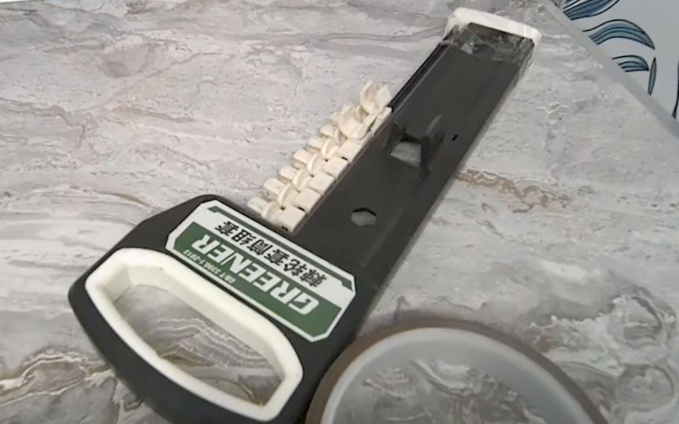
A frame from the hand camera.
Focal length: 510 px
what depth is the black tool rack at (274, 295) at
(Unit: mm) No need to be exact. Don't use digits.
one hundred seventy-eight millimetres

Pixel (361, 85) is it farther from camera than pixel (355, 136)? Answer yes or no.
yes

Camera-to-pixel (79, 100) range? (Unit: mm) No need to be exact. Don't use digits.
two hundred sixty-five millimetres

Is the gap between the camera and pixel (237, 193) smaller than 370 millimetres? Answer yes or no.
yes

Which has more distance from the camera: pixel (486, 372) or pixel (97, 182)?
pixel (97, 182)

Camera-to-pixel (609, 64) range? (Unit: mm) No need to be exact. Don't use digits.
three hundred forty-one millimetres

